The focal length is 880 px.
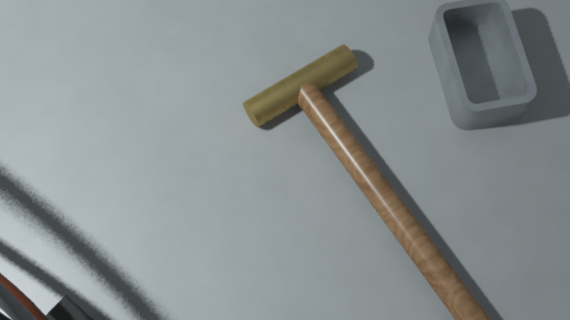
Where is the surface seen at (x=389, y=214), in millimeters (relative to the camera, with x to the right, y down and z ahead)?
(90, 47, 754)

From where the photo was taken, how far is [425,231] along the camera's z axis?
0.75 meters

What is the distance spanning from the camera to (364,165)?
30.25 inches

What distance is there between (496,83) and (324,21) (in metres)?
0.18

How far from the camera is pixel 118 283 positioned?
29.77 inches

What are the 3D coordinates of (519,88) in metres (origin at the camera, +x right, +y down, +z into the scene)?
(0.216, -0.066, 0.801)

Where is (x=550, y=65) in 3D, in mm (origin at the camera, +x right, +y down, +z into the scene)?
(255, -91, 833)

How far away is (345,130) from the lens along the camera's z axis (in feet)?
2.56

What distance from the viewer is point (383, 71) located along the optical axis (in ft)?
2.72

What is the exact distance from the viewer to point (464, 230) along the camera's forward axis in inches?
30.44

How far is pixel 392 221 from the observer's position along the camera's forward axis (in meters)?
0.75

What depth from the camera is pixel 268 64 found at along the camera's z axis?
0.83 metres

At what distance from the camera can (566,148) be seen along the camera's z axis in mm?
802
